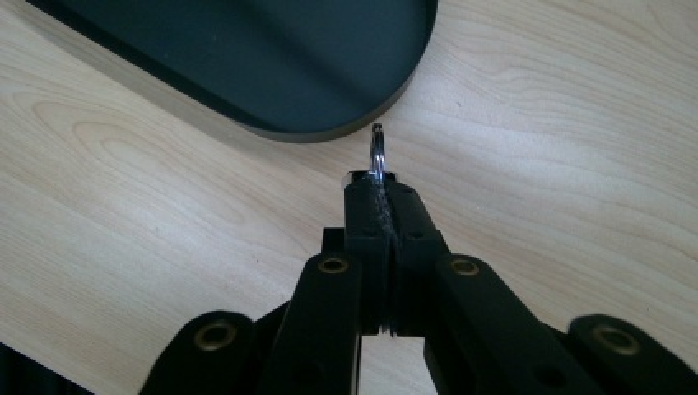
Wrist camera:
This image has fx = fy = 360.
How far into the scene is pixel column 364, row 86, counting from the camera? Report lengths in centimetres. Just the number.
21.7
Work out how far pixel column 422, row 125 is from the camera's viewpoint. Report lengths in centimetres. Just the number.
21.6
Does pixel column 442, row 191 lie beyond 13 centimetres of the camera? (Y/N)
Y
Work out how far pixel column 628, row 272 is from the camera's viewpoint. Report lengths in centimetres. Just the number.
20.8
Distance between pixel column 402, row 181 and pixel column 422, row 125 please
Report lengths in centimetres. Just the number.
3.6
